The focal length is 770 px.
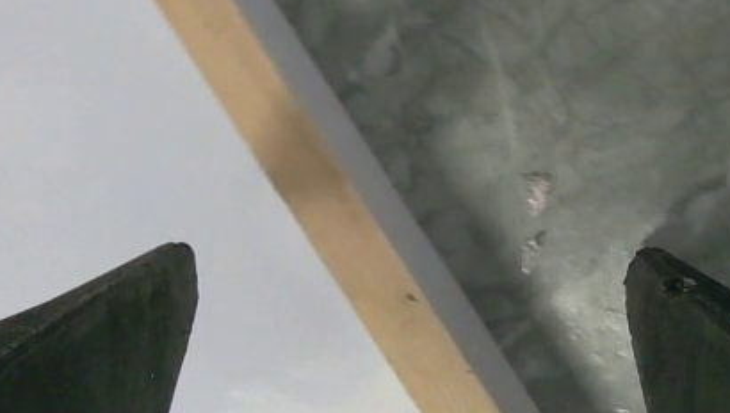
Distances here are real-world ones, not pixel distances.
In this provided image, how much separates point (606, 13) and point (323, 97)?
0.07 metres

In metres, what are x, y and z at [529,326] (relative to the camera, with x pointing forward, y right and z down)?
(0.170, 0.037, 0.027)

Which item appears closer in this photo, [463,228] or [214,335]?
[463,228]

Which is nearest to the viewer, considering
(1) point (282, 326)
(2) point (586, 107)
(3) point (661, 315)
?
(3) point (661, 315)

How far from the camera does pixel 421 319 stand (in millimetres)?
167

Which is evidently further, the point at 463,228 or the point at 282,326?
the point at 282,326

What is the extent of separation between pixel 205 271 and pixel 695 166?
0.13 metres

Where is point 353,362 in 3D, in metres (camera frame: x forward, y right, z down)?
(0.195, -0.002, 0.038)

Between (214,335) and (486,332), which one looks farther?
(214,335)

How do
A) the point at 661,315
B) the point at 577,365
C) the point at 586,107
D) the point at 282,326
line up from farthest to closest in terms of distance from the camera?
1. the point at 282,326
2. the point at 577,365
3. the point at 586,107
4. the point at 661,315

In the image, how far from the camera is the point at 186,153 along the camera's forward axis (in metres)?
0.20

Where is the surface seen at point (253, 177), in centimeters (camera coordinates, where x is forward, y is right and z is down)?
(19.3, -2.7, -0.7)

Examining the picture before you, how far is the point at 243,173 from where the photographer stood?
0.19 meters

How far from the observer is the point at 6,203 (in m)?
0.24

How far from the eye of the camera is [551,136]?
0.493 feet

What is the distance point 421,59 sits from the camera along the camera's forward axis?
16.1 centimetres

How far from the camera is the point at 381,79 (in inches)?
6.63

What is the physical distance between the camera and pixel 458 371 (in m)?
0.17

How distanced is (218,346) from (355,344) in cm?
4.3

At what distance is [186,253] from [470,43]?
69 millimetres

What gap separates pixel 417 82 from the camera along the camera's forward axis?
0.16 meters

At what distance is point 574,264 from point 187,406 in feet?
0.40
